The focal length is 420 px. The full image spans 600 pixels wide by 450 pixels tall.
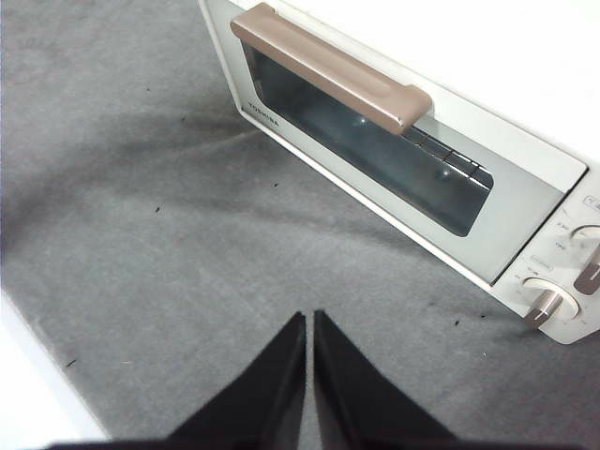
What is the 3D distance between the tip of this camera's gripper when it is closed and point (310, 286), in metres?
0.265

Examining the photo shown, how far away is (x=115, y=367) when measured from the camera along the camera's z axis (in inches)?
14.53

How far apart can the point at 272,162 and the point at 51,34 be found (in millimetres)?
418

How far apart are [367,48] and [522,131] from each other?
9.6 centimetres

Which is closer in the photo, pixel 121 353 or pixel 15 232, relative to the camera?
pixel 121 353

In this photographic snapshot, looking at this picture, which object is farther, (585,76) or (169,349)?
(169,349)

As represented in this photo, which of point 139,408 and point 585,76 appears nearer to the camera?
point 585,76

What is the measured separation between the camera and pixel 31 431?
0.350 m

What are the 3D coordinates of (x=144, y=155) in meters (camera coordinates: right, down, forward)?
(-0.185, -0.078, 0.482)

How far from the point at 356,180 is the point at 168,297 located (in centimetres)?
20.6

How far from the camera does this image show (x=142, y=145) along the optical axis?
1.605 feet

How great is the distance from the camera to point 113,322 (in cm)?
38.9

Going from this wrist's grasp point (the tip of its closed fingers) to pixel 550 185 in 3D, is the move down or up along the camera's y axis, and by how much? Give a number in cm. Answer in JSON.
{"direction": "up", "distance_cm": 4.9}

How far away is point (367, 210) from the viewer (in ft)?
1.373

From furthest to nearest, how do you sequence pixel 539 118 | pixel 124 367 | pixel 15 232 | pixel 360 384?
pixel 15 232 > pixel 124 367 > pixel 539 118 > pixel 360 384

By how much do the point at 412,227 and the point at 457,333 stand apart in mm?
96

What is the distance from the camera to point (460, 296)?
36.8 centimetres

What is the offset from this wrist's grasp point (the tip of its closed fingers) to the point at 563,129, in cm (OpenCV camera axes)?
(11.3, -7.2, 6.6)

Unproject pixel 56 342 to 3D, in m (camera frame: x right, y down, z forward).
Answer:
(-0.227, 0.108, 0.385)

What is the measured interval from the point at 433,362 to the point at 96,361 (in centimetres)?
29.0

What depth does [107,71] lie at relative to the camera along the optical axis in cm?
55.6

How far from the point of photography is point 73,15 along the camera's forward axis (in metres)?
0.625

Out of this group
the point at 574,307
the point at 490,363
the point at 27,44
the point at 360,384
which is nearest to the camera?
the point at 360,384

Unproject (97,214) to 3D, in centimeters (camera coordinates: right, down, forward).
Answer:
(-22.1, -1.0, 44.9)

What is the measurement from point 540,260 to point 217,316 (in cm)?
26.3

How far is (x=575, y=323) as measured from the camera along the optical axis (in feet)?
0.936

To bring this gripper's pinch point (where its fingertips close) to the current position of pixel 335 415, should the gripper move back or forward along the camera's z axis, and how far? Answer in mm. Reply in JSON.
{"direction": "back", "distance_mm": 38}
